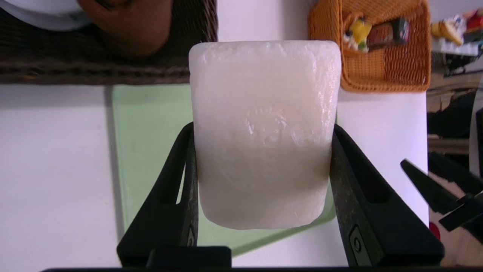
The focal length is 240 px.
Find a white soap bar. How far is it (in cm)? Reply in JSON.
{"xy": [264, 82], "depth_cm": 9.1}
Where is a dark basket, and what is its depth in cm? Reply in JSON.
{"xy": [68, 51], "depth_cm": 25.5}
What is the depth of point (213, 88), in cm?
9.2
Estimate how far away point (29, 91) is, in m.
0.249
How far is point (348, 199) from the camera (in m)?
0.082
